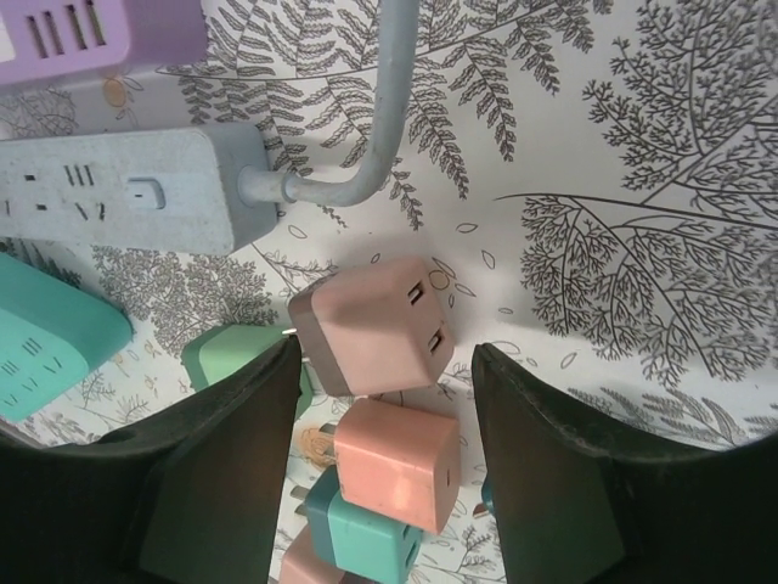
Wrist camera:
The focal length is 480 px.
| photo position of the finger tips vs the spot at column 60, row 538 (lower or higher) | higher |
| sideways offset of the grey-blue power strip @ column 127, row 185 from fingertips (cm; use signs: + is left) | +9.4 |
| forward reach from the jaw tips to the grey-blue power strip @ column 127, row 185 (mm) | 57 |
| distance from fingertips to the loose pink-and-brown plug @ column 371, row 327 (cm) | 0.9 |
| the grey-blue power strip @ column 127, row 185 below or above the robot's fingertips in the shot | above |
